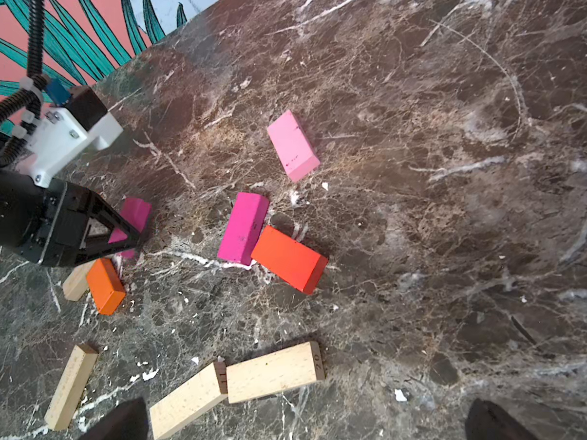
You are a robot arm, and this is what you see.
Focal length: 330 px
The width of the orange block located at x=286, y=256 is 1.2 inches.
